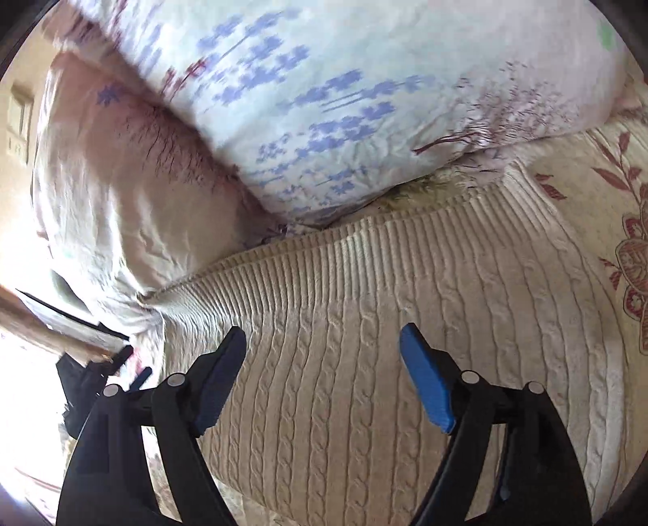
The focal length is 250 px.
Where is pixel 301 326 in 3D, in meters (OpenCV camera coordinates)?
(-0.017, 0.050, 0.190)

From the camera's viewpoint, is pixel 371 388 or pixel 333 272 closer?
pixel 371 388

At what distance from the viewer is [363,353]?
0.149 m

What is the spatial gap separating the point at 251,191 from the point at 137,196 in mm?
101

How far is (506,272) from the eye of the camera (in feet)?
0.375

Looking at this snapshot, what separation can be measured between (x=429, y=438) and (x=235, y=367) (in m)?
0.105

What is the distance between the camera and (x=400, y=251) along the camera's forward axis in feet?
0.544

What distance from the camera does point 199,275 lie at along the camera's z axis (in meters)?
0.218

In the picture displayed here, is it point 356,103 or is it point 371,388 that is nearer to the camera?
point 356,103

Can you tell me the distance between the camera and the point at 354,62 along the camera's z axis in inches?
3.44

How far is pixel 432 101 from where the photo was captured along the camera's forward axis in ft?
0.333

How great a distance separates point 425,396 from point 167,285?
255 mm

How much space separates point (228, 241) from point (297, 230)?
63mm

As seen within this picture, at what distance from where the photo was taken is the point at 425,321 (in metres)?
0.133

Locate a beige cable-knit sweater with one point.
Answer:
(385, 364)

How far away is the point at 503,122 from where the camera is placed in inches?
4.21

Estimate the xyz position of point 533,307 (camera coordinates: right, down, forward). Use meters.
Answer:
(0.111, 0.024, 0.095)

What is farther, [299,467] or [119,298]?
[119,298]
